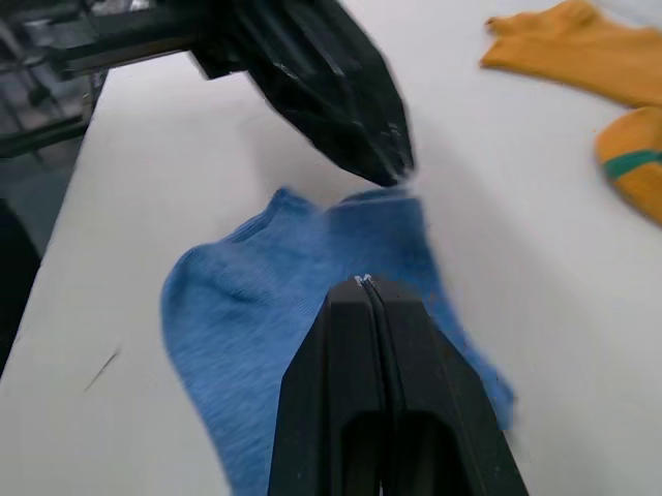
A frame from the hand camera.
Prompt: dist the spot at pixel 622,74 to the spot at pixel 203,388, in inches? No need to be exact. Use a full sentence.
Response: The actual distance between the spot at pixel 622,74 and the spot at pixel 203,388 is close to 11 in.

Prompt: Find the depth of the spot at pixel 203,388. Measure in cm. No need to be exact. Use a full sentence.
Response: Seen from the camera, the spot at pixel 203,388 lies at a depth of 13 cm.

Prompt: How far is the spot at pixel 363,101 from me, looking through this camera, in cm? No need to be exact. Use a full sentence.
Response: Measured from the camera, the spot at pixel 363,101 is 10 cm away.

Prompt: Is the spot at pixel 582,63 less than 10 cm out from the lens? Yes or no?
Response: no

